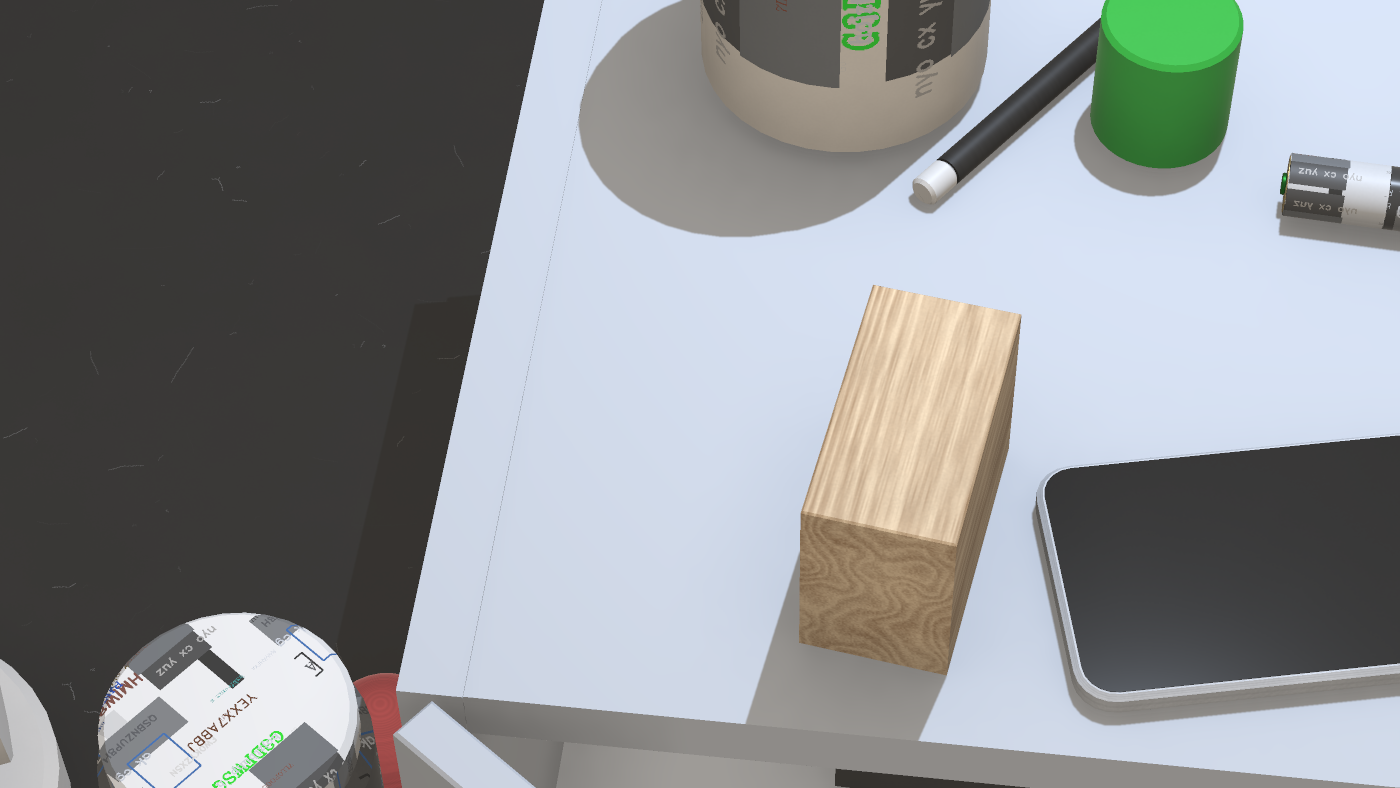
Is the pen located at <1008, 118> further back in the scene than the block located at <907, 479>?
yes

Let me know the depth of the spot at <256, 659>. Report lengths in cm.
93.0 centimetres

Give me the depth of the cylinder located at <1165, 78>. Report lengths in cm.
91.8 centimetres

From where this photo was taken, how far away is the spot at <753, 17> in cm?
91.7 centimetres

Note to self: check how much farther the spot at <52, 137> is from the camera than the spot at <209, 638>. Report lengths in cm.
32.1 centimetres

The battery located at <1341, 191> is how far from the camera in cm?
92.2 centimetres

Less than 120 centimetres between the lens and the spot at <1243, 767>?
yes

